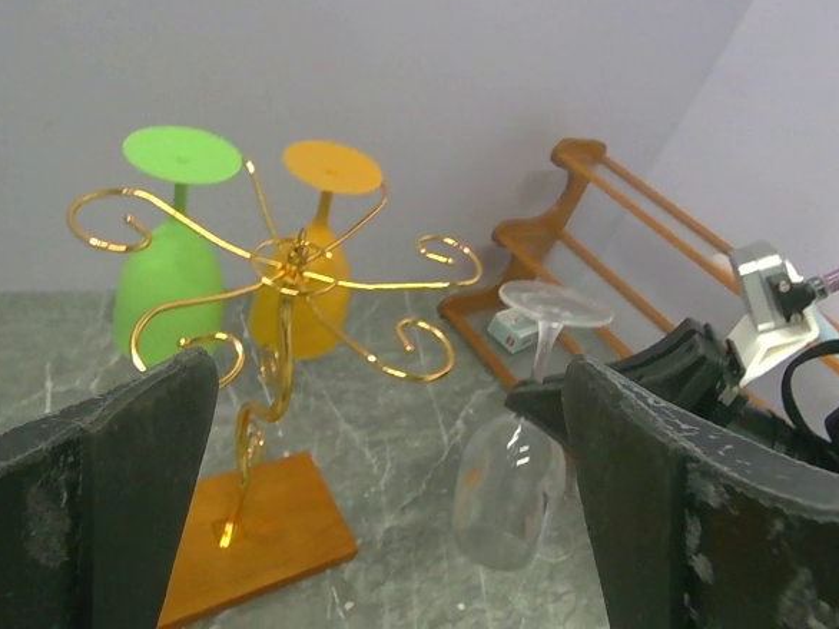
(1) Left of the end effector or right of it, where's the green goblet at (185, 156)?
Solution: left
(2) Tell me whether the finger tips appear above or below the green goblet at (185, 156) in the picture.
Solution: below
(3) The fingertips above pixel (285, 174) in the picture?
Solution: no
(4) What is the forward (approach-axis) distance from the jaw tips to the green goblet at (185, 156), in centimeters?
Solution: approximately 24.6 cm
